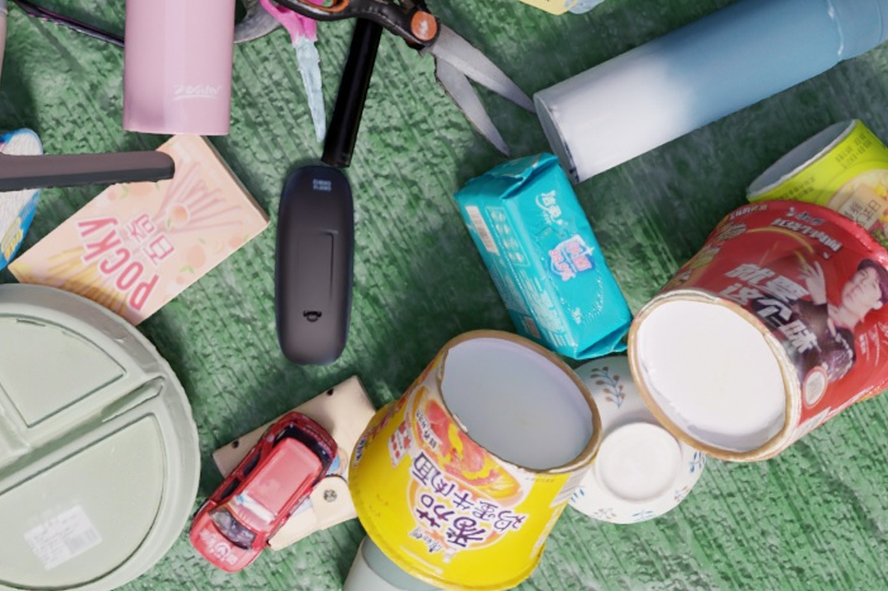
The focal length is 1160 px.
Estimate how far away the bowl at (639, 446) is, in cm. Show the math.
Endpoints: (622, 355), (622, 524)
Actual size: about 11.2 cm
Apparent size = 524 - 355 = 169 px
Distance = focal length * actual size / apparent size = 1160 * 11.2 / 169 = 76.9 cm
